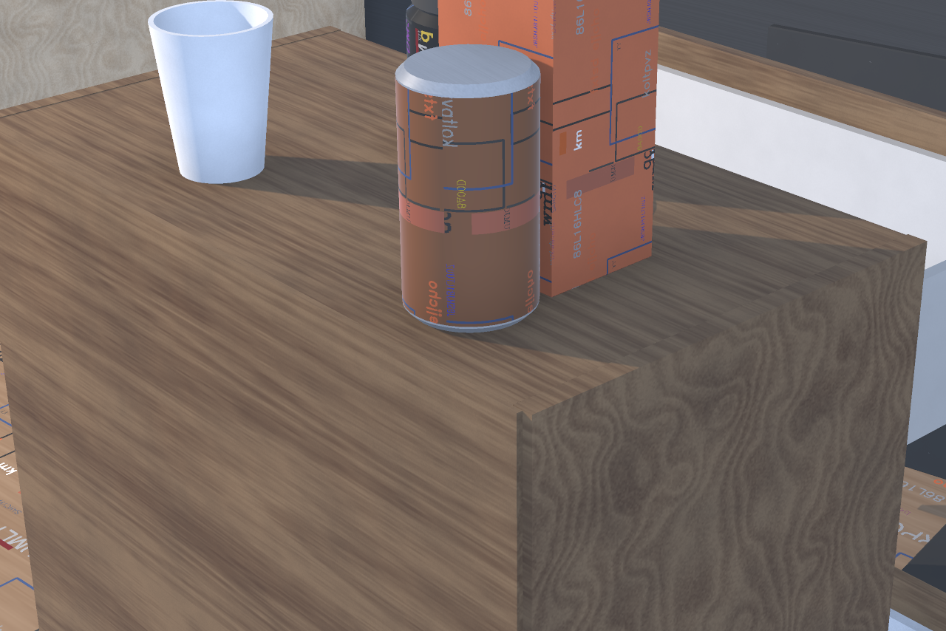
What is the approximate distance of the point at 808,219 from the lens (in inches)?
39.48

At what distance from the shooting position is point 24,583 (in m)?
1.475

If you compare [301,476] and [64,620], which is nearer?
[301,476]

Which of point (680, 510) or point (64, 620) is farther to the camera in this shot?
point (64, 620)

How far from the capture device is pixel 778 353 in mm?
919

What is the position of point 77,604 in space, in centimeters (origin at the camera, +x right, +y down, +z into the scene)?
(-26.2, 19.2, 125.2)

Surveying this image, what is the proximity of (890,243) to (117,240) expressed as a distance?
0.420 m

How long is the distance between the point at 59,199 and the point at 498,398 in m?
0.380

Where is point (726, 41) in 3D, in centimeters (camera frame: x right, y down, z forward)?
(28.4, -30.7, 211.6)

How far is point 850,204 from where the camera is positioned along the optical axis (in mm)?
1249

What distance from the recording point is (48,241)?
1121mm

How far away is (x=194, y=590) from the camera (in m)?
1.111

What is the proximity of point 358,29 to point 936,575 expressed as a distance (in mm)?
1316

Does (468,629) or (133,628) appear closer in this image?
(468,629)

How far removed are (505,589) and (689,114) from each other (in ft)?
1.850

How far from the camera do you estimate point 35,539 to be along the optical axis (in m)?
1.275

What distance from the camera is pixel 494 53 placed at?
0.871m
